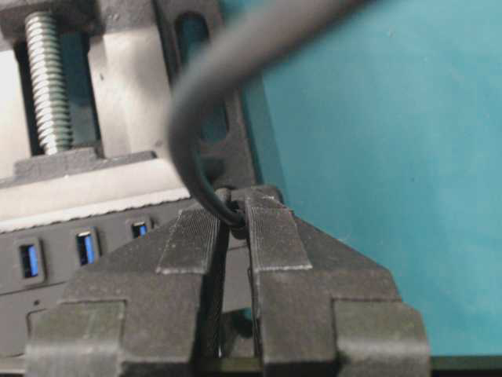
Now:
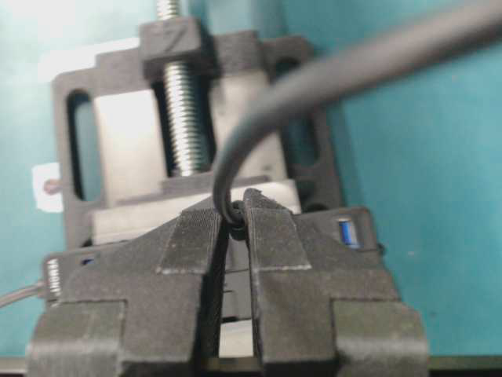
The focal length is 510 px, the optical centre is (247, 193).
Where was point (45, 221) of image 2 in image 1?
out of view
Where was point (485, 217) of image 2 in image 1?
[425, 195]
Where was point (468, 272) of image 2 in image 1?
[406, 261]
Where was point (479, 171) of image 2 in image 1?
[417, 143]
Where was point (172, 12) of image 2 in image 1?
out of view
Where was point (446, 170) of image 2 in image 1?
[379, 142]
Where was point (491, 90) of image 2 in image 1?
[429, 49]
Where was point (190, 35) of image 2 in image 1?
out of view
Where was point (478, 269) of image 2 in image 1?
[417, 256]
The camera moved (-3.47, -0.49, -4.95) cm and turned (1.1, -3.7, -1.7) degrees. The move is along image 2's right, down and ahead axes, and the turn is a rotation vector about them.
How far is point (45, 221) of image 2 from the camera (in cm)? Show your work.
In image 1: out of view, so can't triangulate
Depth ≈ 30.7 cm
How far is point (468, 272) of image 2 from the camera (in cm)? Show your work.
In image 1: (406, 261)
Lens distortion: small
Corrected for the turn = (406, 261) rotated by (-1.1, 3.7, 1.7) degrees = (441, 278)
Parallax in x = 441 - 468 = -27 px
Pixels from centre = 441 - 247 = 194 px
Depth = (focal length × move right - pixels from centre × move ahead) / parallax = (510 × (-3.47) - 194 × (-4.95)) / (-27) = (-1769.7 - (-960.3)) / (-27) = -809.4 / (-27) = 30.0 cm
